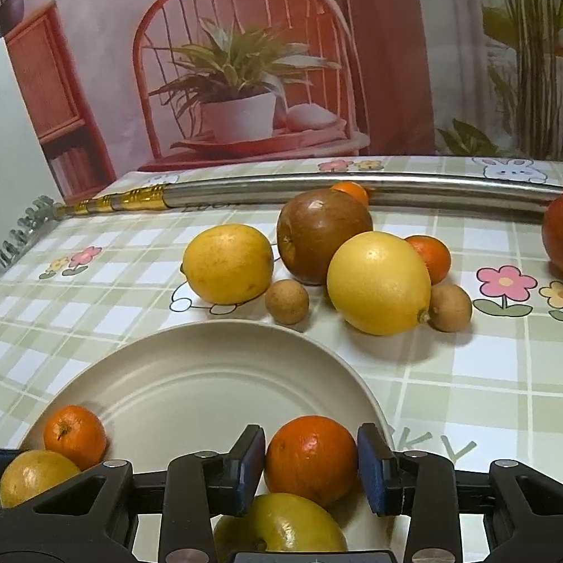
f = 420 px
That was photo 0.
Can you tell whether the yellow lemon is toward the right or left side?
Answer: right
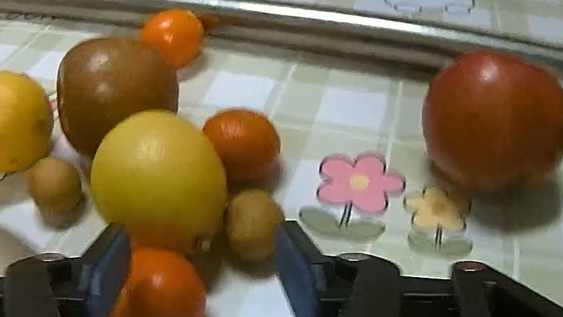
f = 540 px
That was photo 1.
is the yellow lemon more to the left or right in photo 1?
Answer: left
